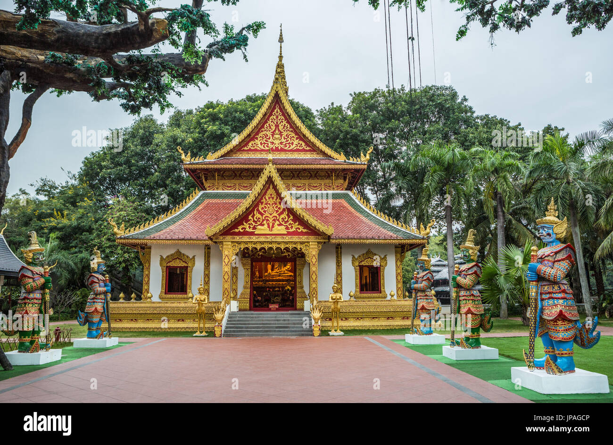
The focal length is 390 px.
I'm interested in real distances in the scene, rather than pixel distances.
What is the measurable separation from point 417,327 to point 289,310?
5.85 metres

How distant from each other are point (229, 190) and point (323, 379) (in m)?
13.0

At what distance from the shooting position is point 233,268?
15.8 meters

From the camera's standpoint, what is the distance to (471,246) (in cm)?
813

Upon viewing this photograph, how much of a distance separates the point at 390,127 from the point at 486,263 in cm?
1888

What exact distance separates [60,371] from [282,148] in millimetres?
13506

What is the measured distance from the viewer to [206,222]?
53.3 feet

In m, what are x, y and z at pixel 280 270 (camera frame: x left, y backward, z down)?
(1.15, -17.56, 2.14)

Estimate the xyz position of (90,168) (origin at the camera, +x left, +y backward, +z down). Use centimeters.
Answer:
(1522, -2769, -384)

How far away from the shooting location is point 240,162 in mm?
17609

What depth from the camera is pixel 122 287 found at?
86.9 feet

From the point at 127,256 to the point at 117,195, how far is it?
299 inches

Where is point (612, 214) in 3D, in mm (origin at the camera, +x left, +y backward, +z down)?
(-12211, -15672, -330)

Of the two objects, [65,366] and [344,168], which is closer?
[65,366]

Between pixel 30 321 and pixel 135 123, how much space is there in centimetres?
2498

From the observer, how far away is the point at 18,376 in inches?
264

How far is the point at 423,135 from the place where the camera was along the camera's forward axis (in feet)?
97.3

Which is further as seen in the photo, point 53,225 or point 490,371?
point 53,225

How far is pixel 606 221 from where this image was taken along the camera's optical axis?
15.9 meters

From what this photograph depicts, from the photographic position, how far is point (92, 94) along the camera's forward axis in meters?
6.72
